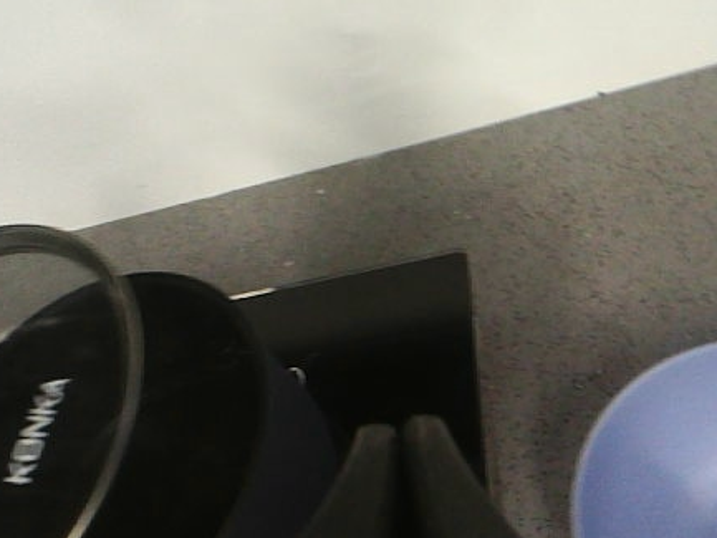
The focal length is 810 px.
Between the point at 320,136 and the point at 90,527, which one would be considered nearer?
the point at 90,527

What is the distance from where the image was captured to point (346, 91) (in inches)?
21.28

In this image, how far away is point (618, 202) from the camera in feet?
1.597

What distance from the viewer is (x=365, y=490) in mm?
91

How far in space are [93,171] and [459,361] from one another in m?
0.302

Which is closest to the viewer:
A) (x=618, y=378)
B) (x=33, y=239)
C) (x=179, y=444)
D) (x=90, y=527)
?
(x=90, y=527)

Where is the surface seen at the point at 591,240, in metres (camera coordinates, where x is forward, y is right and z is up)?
(0.479, 0.140, 0.017)

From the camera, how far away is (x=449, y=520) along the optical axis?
85 millimetres

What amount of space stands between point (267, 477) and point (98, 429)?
6.7 cm

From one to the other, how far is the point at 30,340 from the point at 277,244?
0.779 feet

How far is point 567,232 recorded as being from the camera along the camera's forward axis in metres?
0.490

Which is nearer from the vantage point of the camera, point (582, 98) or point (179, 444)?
point (179, 444)

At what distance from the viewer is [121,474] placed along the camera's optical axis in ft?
1.017

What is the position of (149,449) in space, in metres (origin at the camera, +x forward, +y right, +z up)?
(0.318, -0.080, -0.069)

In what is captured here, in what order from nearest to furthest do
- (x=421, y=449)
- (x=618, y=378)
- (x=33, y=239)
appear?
(x=421, y=449) < (x=33, y=239) < (x=618, y=378)

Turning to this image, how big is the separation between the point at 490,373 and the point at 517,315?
0.130 ft

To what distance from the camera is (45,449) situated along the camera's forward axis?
0.321m

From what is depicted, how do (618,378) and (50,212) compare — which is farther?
(50,212)

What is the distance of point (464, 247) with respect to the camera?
0.513m

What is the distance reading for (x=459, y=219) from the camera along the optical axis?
20.75 inches

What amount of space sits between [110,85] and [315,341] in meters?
0.209

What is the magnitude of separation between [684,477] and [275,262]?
0.996 ft

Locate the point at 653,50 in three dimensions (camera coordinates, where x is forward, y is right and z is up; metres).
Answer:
(0.527, 0.195, 0.145)
